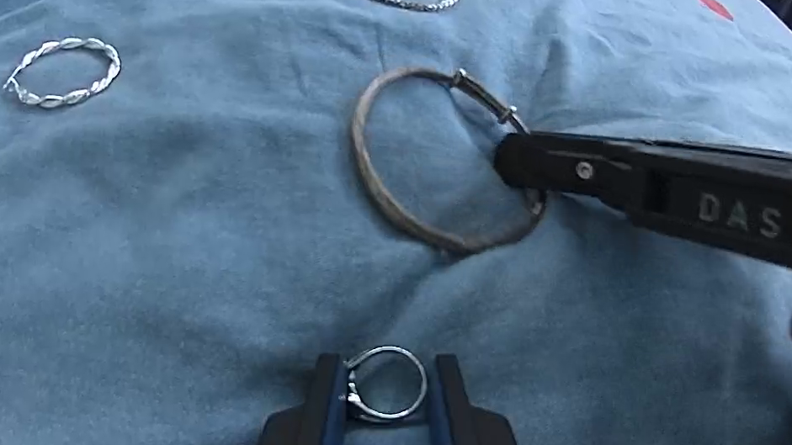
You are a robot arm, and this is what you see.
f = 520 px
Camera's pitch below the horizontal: 52°
